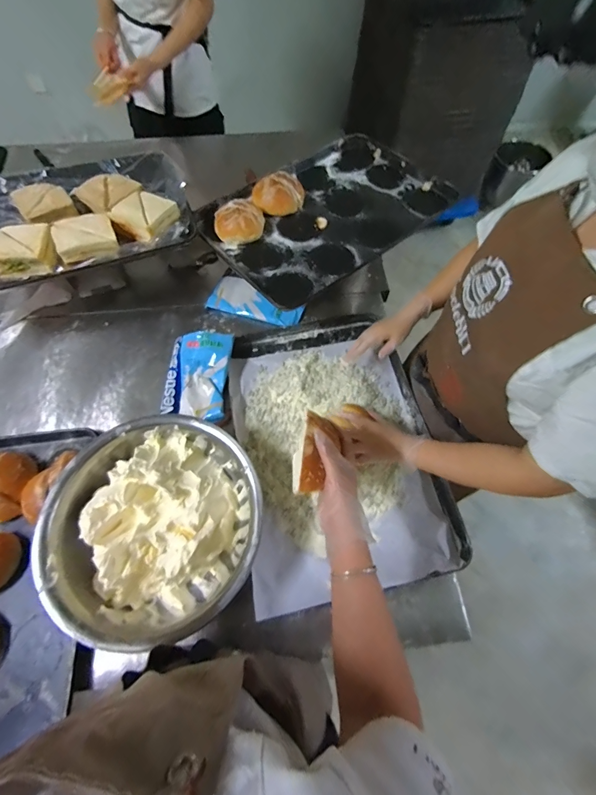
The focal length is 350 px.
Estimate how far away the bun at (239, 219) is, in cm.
84.2
